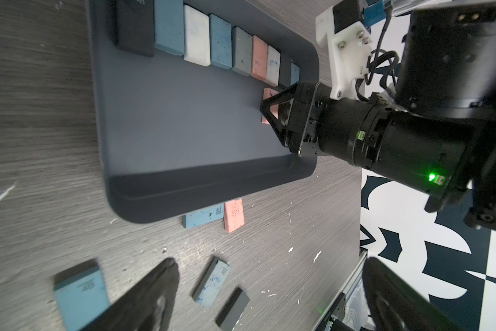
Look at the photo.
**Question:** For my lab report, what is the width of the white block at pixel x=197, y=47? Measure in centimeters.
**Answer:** 2.4 cm

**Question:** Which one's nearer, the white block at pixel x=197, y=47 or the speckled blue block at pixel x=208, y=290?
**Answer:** The white block

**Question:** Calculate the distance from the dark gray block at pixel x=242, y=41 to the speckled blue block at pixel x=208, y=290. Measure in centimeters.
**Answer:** 27.1 cm

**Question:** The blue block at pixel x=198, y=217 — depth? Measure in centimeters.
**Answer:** 20.4 cm

